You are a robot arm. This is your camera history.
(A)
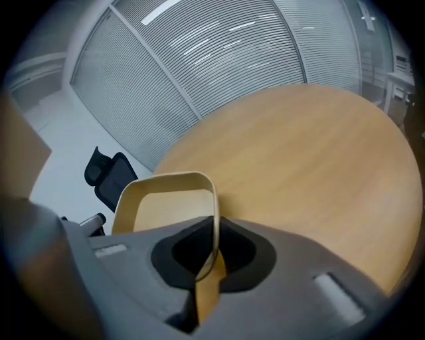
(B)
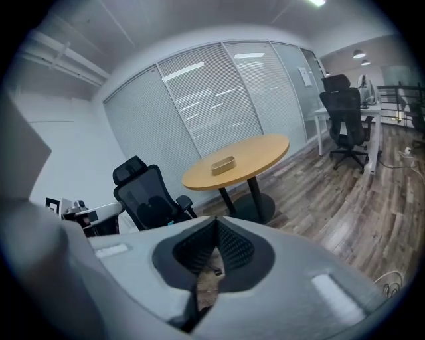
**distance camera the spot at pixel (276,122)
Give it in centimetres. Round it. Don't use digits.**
one hundred sixty centimetres

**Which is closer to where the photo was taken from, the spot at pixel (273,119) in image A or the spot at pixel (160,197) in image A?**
the spot at pixel (160,197) in image A

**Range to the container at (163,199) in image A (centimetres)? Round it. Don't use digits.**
fifteen centimetres

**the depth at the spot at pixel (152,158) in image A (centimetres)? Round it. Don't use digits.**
one hundred twenty-five centimetres

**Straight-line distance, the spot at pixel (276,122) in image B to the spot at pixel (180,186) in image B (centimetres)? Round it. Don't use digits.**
two hundred six centimetres

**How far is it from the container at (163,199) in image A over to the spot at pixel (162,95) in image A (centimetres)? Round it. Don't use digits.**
one hundred two centimetres

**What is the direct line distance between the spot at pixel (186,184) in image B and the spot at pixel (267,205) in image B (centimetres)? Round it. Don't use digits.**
one hundred centimetres

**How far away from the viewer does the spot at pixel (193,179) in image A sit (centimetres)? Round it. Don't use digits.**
fourteen centimetres

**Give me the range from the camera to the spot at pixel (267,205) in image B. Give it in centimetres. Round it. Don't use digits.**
one hundred ten centimetres

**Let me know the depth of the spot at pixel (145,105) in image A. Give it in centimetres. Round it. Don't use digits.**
seventy-nine centimetres

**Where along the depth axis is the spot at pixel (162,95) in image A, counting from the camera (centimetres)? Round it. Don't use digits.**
seventy-five centimetres

